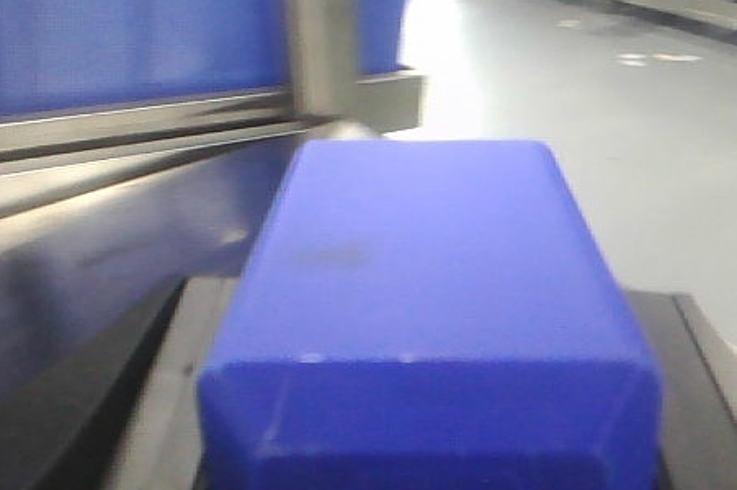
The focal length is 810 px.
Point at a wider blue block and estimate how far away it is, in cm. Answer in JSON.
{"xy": [424, 301], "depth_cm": 8.3}
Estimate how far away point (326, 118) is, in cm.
83.1
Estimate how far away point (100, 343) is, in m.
0.10
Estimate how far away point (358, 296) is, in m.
0.08
